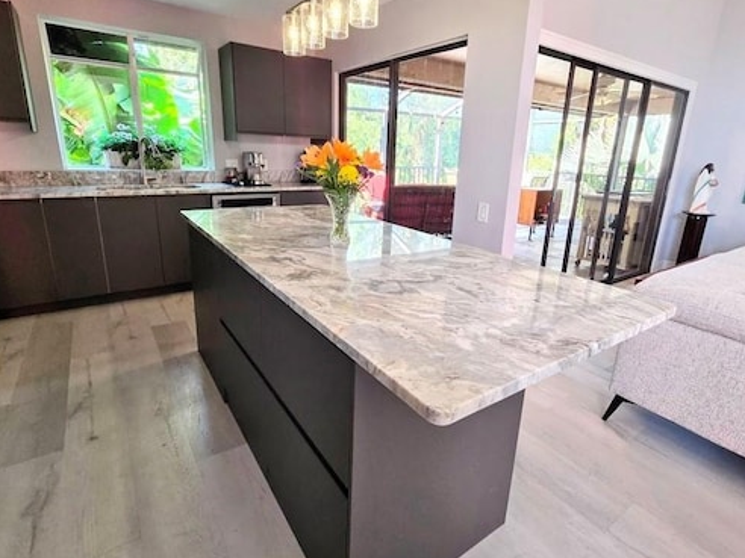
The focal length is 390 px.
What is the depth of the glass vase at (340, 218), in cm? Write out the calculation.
Endpoints: (340, 191), (337, 245)
Actual size: about 22.9 cm
Size in pixels = sqrt((340 - 337)^2 + (245 - 191)^2) = 54 px
Depth = focal length * actual size / size in pixels = 390 * 22.9 / 54 = 165.4 cm
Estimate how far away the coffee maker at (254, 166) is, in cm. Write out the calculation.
Endpoints: (254, 151), (254, 185)
Actual size: about 36.2 cm
Size in pixels = 185 - 151 = 34 px
Depth = focal length * actual size / size in pixels = 390 * 36.2 / 34 = 415.2 cm
